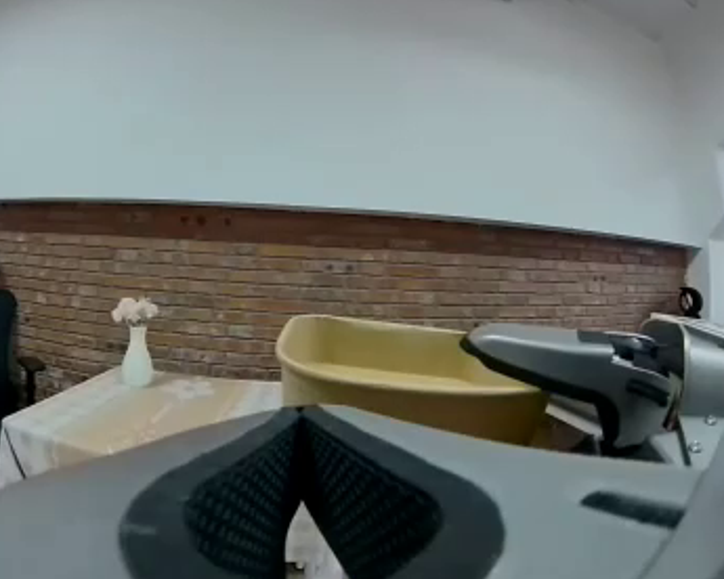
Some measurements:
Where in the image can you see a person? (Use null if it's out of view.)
null
Which has the larger distance to the camera, point (555, 225) or the table at (120, 418)? Answer in a sentence. (Use null if it's out of view.)
The more distant is point (555, 225).
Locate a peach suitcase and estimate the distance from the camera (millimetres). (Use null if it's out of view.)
null
Range to point (166, 208) (millimetres)? Tell me briefly.
Looks like 1210 millimetres.
